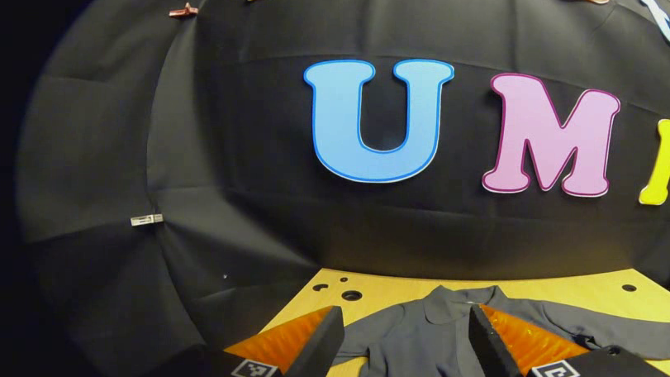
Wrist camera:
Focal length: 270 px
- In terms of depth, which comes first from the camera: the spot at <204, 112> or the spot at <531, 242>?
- Of the spot at <204, 112> and the spot at <531, 242>, the camera is closer to the spot at <531, 242>.
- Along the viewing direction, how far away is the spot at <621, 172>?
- From the lens, the spot at <621, 172> is about 35.1 cm away.
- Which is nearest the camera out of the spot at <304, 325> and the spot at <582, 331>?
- Comparing how far the spot at <304, 325> and the spot at <582, 331> are from the camera, the nearer is the spot at <304, 325>.
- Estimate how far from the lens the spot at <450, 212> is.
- The spot at <450, 212> is at a depth of 56.2 cm.
